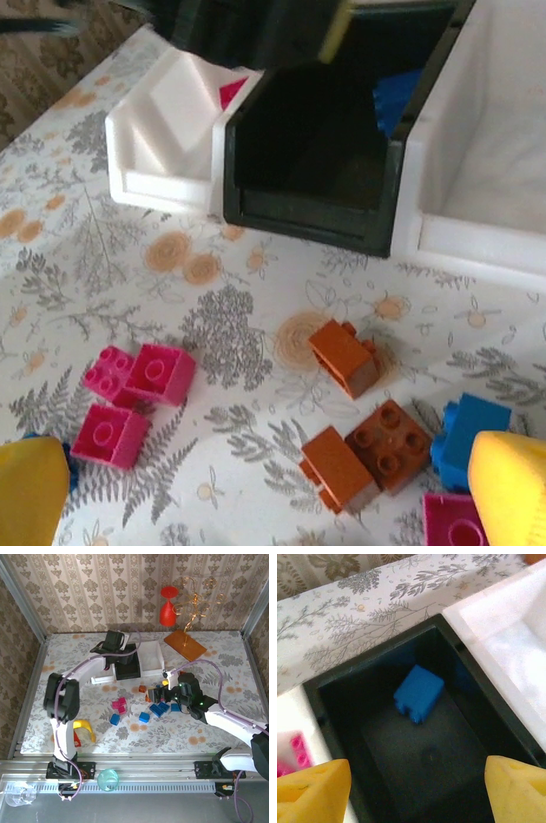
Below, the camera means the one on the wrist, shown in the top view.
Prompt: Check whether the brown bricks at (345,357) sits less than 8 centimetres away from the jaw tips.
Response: nope

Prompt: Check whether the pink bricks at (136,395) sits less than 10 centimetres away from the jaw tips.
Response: nope

